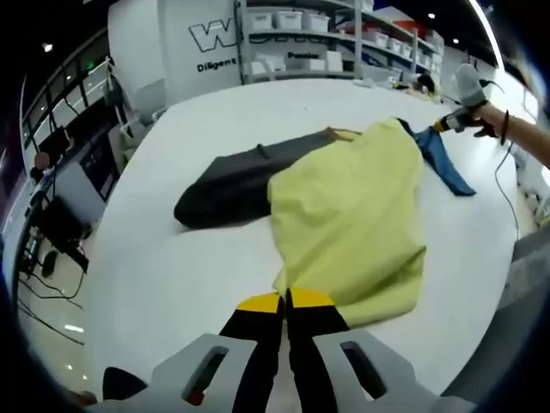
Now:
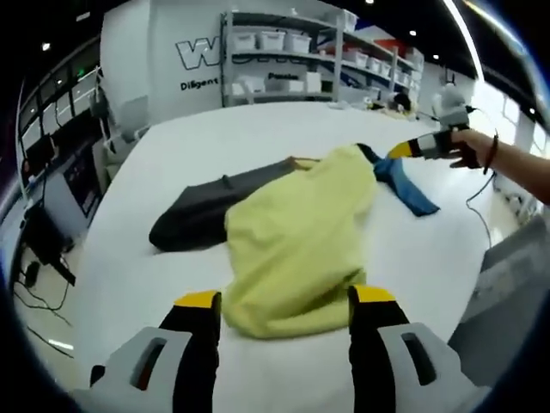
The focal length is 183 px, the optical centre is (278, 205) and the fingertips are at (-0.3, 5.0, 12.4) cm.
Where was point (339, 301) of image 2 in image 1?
[399, 286]
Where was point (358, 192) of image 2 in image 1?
[407, 166]
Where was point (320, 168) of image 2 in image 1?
[363, 140]
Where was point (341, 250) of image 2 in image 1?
[403, 229]
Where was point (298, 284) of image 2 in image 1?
[360, 267]
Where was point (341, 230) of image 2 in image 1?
[399, 206]
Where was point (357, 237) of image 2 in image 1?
[416, 214]
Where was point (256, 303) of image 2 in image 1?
[314, 289]
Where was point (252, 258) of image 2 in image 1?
[302, 235]
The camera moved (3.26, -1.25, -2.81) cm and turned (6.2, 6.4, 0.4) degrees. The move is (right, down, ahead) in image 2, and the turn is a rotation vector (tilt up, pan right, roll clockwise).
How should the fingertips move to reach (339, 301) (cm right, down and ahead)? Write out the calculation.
In image 1: (399, 286)
Lens distortion: too large to triangulate
Estimated depth ≈ 15.4 cm
Right of the camera ≈ 5.9 cm
Down from the camera ≈ 9.3 cm
From the fingertips = (right, down, depth) − fingertips = (5.9, 9.3, 15.4) − (-0.3, 5.0, 12.4) = (6.2, 4.3, 3.0) cm
Would the fingertips close on that exact spot? no
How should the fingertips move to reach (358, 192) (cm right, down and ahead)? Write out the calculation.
In image 1: (407, 166)
Lens distortion: too large to triangulate
Estimated depth ≈ 24.6 cm
Right of the camera ≈ 11.5 cm
Down from the camera ≈ -2.0 cm
From the fingertips = (right, down, depth) − fingertips = (11.5, -2.0, 24.6) − (-0.3, 5.0, 12.4) = (11.8, -7.0, 12.2) cm
Would the fingertips close on that exact spot? no
